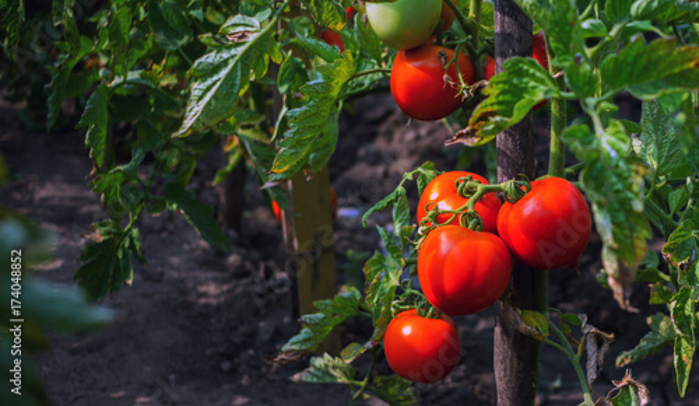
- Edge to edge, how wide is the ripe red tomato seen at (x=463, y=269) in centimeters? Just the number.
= 7.1
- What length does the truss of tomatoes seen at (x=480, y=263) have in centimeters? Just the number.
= 20.5
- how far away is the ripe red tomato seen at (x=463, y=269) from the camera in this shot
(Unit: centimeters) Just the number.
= 83.1
